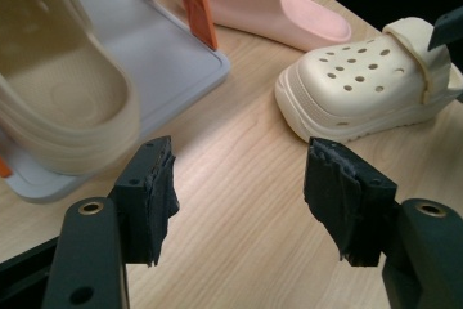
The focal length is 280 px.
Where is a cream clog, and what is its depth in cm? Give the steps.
Pixel: (360, 88)
Opposite edges: (283, 115), (449, 57)
Size in pixels = sqrt((449 - 283)^2 + (115 - 57)^2) = 176 px
Physical size ≈ 16.0 cm
Distance from the camera = focal length * physical size / size in pixels = 280 * 16.0 / 176 = 25.5 cm
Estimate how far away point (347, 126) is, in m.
0.28
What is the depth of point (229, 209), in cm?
23.9
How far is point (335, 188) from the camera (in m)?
0.09
